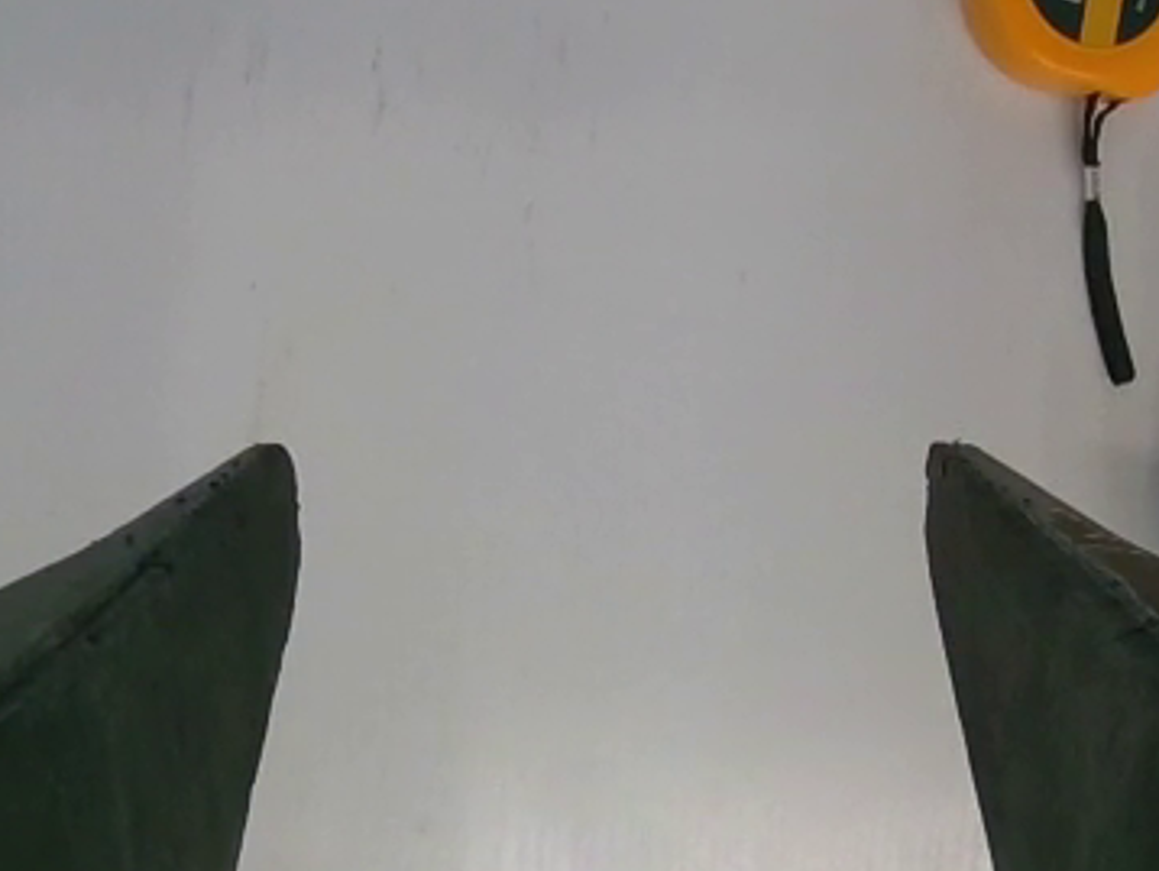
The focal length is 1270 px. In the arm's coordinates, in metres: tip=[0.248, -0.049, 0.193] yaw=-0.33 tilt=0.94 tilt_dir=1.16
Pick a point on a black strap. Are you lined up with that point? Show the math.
Black strap: at (1095, 114)
Going straight down, the gripper lands at: (544, 432)
Offset right in the image ≈ 0.152 m
Offset up in the image ≈ 0.085 m
Image right, in the arm's axes = (cos(yaw), sin(yaw)) = (cos(-0.33), sin(-0.33)) = (0.946, -0.324)
Image up, in the arm's axes = (-sin(yaw), cos(yaw)) = (0.324, 0.946)
Move = offset right · image right + offset up · image up = 0.152 · (0.946, -0.324) + 0.085 · (0.324, 0.946) = (0.171, 0.031) m
Goal = tip + move = (0.248, -0.049) + (0.171, 0.031) = (0.419, -0.018) m
Length of the move = √(0.171² + 0.031²) = 0.174 m
Lined up (within 0.02 m)? 0.174 ≥ 0.02, so no
